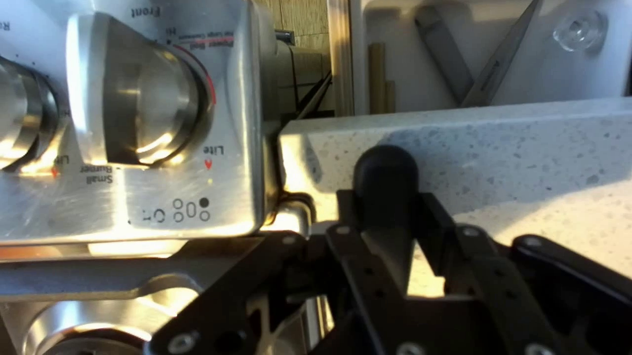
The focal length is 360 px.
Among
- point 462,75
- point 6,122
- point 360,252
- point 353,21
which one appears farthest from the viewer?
point 462,75

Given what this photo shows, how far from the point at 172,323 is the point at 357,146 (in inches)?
4.46

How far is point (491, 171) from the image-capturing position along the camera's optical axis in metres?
0.172

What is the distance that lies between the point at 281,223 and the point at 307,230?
1.4cm

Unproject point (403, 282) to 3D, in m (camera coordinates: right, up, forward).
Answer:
(0.041, -0.050, 0.175)

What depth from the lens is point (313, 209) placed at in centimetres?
18.5

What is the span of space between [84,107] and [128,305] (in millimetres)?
169

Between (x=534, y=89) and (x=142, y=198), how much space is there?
0.296m

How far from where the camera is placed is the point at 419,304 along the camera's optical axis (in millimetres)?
94

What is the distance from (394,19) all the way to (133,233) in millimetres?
247

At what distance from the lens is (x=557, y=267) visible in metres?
0.108

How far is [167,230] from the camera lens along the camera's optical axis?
160 mm

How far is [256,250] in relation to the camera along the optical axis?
0.377ft

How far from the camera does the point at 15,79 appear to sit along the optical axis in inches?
6.00

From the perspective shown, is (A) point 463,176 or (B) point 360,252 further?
(A) point 463,176

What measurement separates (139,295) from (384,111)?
230 mm

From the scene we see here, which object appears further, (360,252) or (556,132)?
(556,132)

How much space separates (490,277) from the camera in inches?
3.78

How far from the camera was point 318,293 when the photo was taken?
0.401 feet

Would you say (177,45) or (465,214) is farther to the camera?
(465,214)

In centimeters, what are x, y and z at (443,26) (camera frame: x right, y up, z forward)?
(9.9, 12.1, 28.7)

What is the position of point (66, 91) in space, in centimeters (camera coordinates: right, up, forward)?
(-11.4, 4.0, 16.4)

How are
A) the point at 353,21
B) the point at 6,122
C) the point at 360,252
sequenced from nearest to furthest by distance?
the point at 360,252 < the point at 6,122 < the point at 353,21
